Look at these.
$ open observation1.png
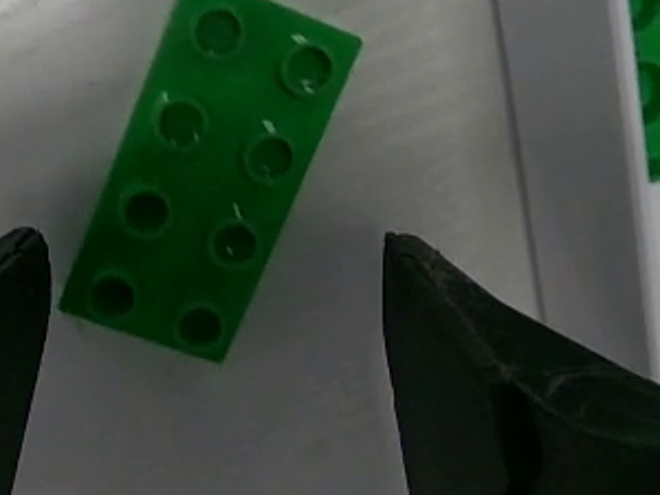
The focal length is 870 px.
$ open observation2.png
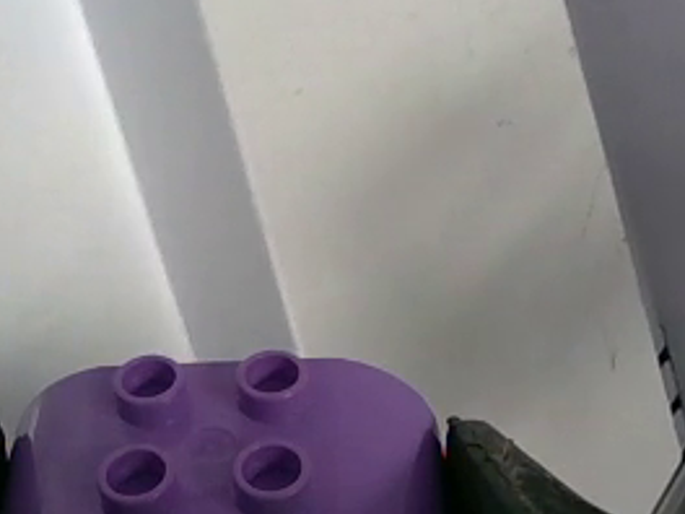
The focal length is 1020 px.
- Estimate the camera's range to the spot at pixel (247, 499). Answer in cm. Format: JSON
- {"value_cm": 11.4}
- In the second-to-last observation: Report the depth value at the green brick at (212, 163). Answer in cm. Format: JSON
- {"value_cm": 14.4}
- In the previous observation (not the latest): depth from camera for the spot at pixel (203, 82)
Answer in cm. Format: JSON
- {"value_cm": 13.9}
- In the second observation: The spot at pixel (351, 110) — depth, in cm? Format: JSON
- {"value_cm": 28.0}
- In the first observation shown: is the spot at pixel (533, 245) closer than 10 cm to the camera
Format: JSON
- {"value": false}
